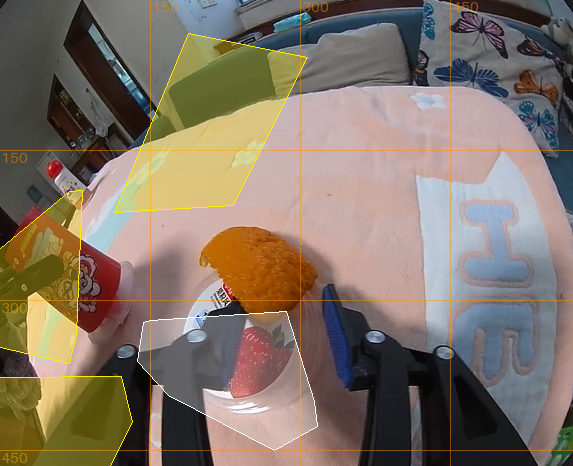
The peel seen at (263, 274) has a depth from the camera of 11.4 cm.
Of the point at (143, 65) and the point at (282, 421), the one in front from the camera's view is the point at (282, 421).
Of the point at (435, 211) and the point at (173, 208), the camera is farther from the point at (173, 208).
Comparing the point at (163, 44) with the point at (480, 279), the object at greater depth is the point at (163, 44).
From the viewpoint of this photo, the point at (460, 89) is 18.8 cm away.
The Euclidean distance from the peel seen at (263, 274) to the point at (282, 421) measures 8.0 cm.
